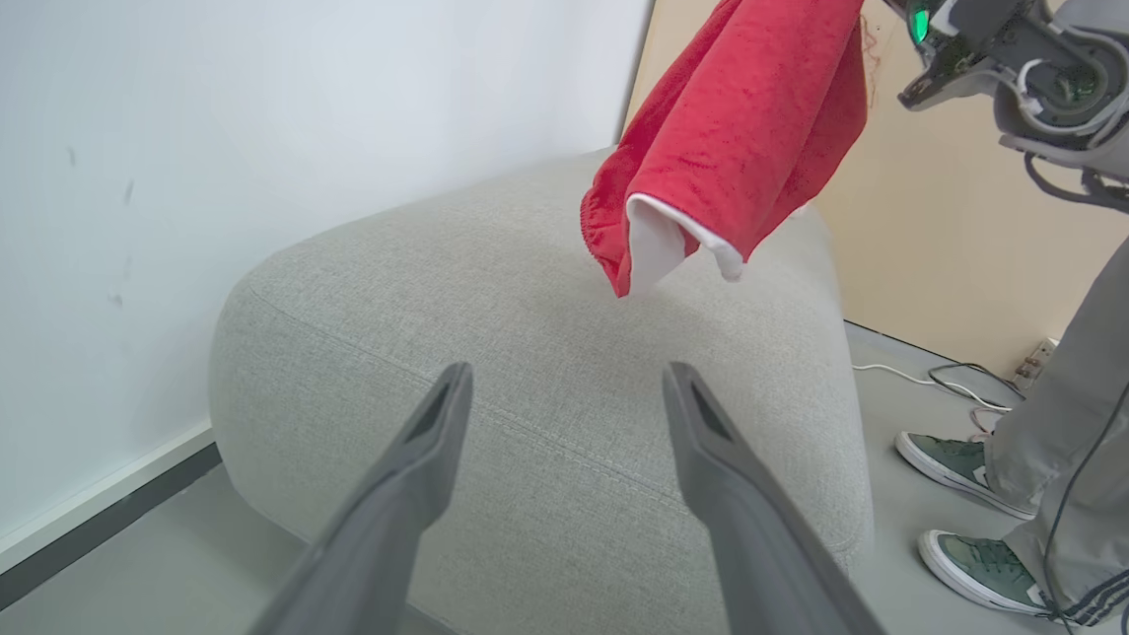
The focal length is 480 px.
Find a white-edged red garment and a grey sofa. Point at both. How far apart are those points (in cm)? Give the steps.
White-edged red garment: at (732, 133), depth ≈ 23.1 cm
Grey sofa: at (544, 380), depth ≈ 33.8 cm
Difference in the image plane ≈ 15.8 cm
Depth difference = 33.8 - 23.1 = 10.7 cm
Straight-line distance = √(difference in the image plane² + depth difference²) = √(15.8² + 10.7²) = 19.1 cm
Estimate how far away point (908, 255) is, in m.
1.403
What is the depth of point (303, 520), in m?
0.407
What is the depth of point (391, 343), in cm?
34.7
